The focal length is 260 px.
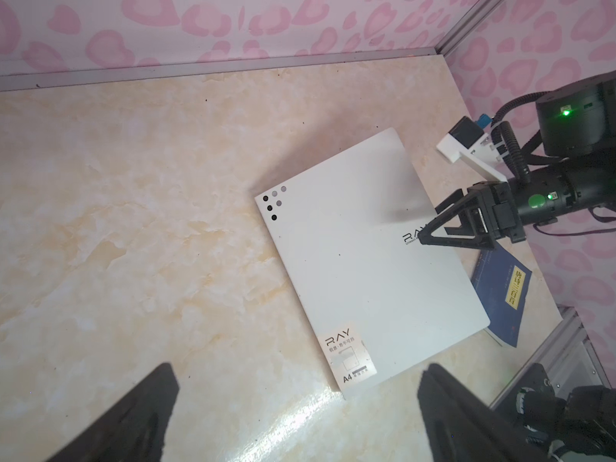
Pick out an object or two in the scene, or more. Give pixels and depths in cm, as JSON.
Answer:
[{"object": "table", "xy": [97, 200], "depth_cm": 31.9}, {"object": "blue booklet", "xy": [505, 296], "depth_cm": 57.1}]

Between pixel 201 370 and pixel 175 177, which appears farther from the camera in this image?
pixel 175 177

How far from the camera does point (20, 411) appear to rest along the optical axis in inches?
9.92

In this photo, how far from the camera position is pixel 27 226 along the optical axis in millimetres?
285

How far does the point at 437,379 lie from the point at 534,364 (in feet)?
2.279

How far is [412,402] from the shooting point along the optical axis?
439 millimetres

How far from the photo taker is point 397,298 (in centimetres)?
38.1

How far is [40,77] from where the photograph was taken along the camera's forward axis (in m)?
0.328

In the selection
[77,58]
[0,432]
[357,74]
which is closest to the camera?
[0,432]

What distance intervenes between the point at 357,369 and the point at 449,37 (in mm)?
801

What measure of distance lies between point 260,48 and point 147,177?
0.993 feet

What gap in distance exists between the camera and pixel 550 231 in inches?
26.89

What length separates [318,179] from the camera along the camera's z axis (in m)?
0.390

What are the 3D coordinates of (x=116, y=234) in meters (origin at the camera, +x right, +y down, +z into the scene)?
(-0.244, 0.004, 0.319)

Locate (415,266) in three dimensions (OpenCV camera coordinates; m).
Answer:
(0.155, 0.048, 0.382)

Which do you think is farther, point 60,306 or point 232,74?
point 232,74

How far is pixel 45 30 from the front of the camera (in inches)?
11.83

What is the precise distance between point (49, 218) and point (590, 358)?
3.635 ft
